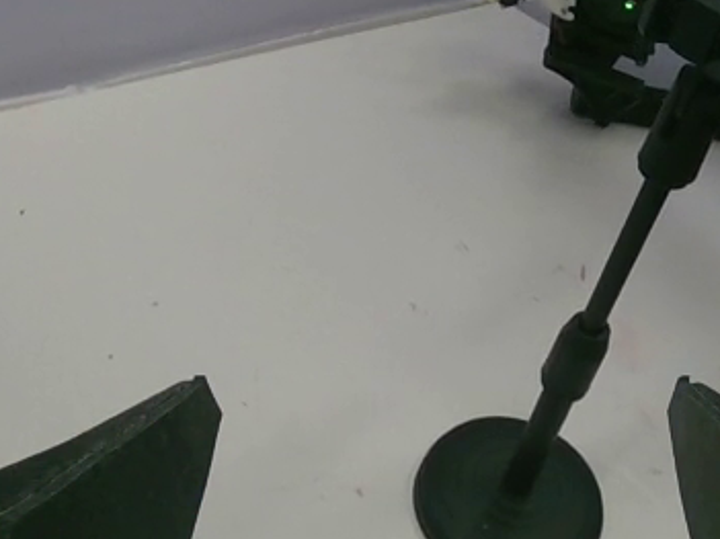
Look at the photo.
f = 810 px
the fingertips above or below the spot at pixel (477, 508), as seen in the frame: above
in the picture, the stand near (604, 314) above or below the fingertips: above
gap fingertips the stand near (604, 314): 22.0 cm
